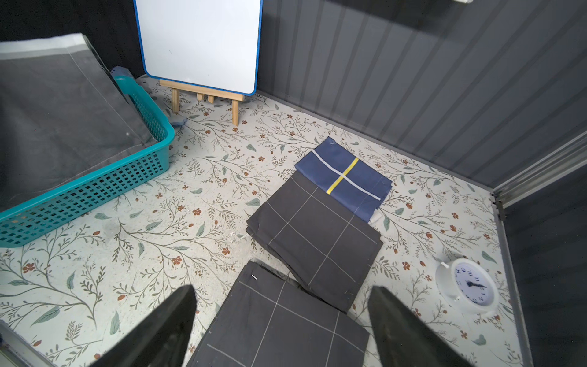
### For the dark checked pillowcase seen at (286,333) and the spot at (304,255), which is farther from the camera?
spot at (304,255)

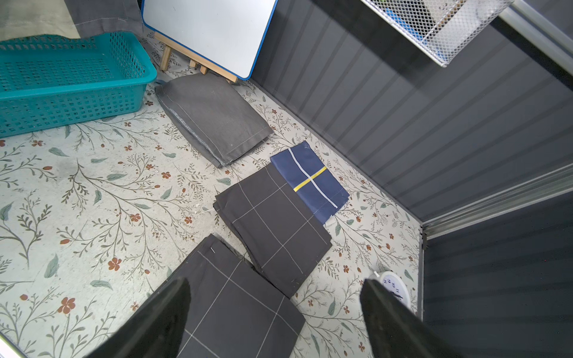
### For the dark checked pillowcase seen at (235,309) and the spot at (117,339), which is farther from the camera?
dark checked pillowcase seen at (235,309)

